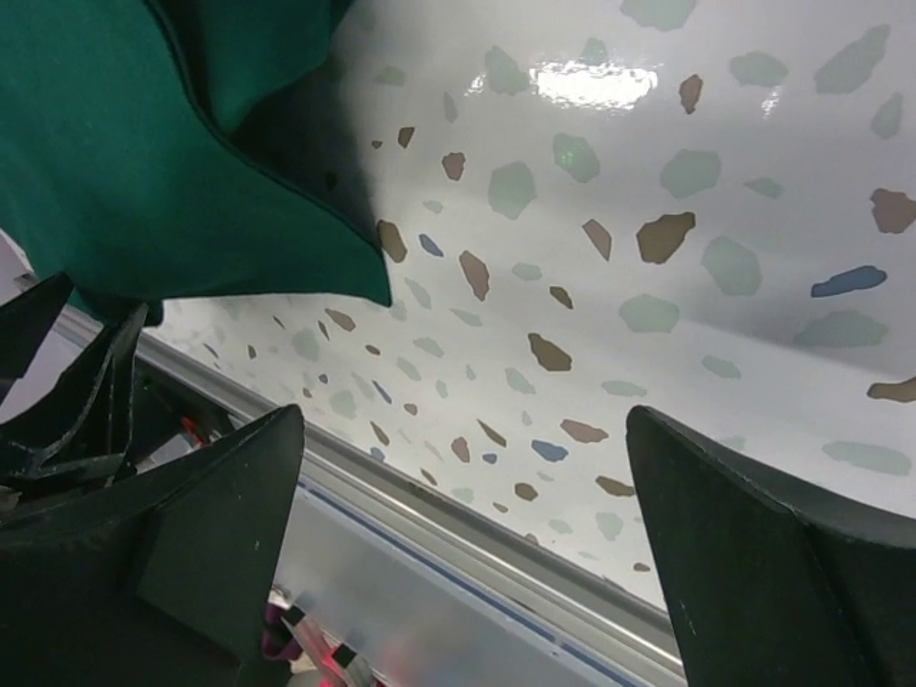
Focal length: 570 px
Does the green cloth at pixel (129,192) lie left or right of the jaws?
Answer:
Left.
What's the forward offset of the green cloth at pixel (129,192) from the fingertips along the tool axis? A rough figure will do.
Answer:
8 centimeters.
